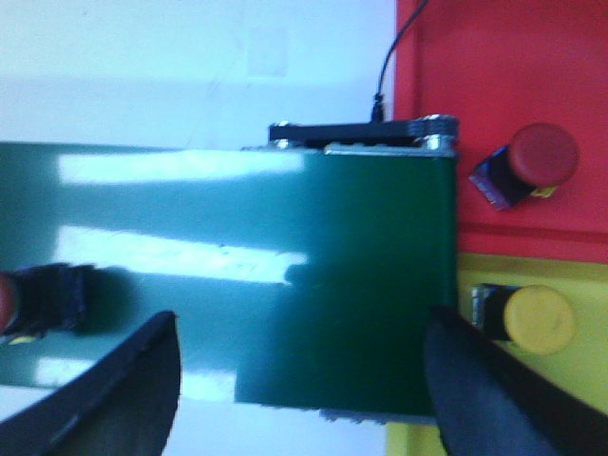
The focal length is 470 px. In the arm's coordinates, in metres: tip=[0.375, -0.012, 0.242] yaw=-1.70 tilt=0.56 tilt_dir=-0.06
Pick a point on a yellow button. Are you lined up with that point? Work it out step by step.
Yellow button: pixel (539, 315)
Where the gripper would land: (322, 327)
Error right in the picture ~ 0.116 m
Error up in the picture ~ 0.005 m
Picture right, in the arm's axes = (cos(yaw), sin(yaw)) = (cos(-1.70), sin(-1.70)) = (-0.129, -0.992)
Picture up, in the arm's axes = (-sin(yaw), cos(yaw)) = (0.992, -0.129)
Move = error right * picture right + error up * picture up = 0.116 * (-0.129, -0.992) + 0.005 * (0.992, -0.129) = (-0.010, -0.116) m
Goal = tip + move = (0.375, -0.012) + (-0.010, -0.116) = (0.365, -0.128) m
Distance to move = sqrt((-0.010)**2 + (-0.116)**2) = 0.116 m
Lined up (within 0.02 m)? 0.116 >= 0.02, so no
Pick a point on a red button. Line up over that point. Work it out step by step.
Red button: pixel (543, 151)
Where the gripper would land: (322, 327)
Error right in the picture ~ 0.128 m
Error up in the picture ~ 0.096 m
Picture right, in the arm's axes = (cos(yaw), sin(yaw)) = (cos(-1.70), sin(-1.70)) = (-0.129, -0.992)
Picture up, in the arm's axes = (-sin(yaw), cos(yaw)) = (0.992, -0.129)
Move = error right * picture right + error up * picture up = 0.128 * (-0.129, -0.992) + 0.096 * (0.992, -0.129) = (0.079, -0.139) m
Goal = tip + move = (0.375, -0.012) + (0.079, -0.139) = (0.454, -0.151) m
Distance to move = sqrt(0.079**2 + (-0.139)**2) = 0.160 m
Lined up before the move (within 0.02 m)? 0.160 >= 0.02, so no
